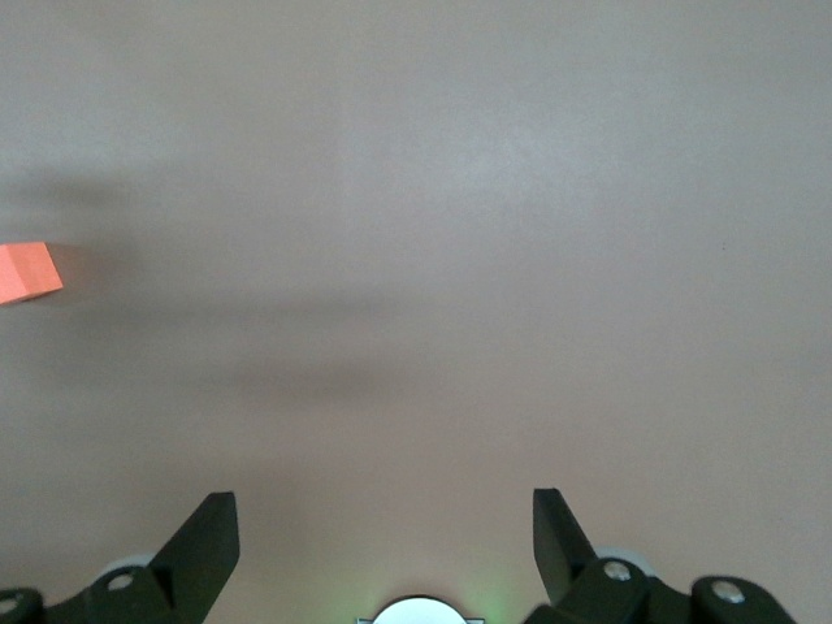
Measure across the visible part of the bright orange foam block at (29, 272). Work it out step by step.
Physical size ≈ 6.7 cm
Edges: (28, 243), (31, 297)
Size in the image = √((31 - 28)² + (297 - 243)²) = 54 px
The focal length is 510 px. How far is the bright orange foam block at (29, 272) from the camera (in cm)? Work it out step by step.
Depth = focal length × physical size / size in the image = 510 × 6.7 / 54 = 63.3 cm
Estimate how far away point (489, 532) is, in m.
0.702
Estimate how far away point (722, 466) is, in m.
0.677
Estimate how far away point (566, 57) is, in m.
0.581
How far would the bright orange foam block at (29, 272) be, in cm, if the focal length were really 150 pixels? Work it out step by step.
Depth = focal length × physical size / size in the image = 150 × 6.7 / 54 = 18.6 cm
